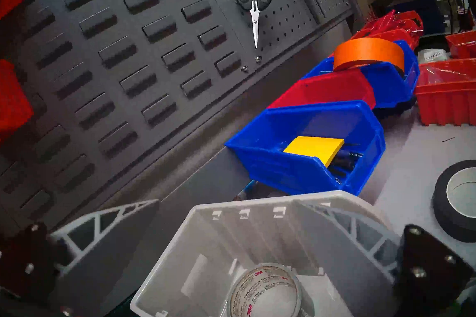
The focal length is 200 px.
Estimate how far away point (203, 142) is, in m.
0.345
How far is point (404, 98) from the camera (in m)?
0.257
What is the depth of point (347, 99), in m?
0.322
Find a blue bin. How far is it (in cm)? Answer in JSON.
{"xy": [268, 133], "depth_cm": 35.7}
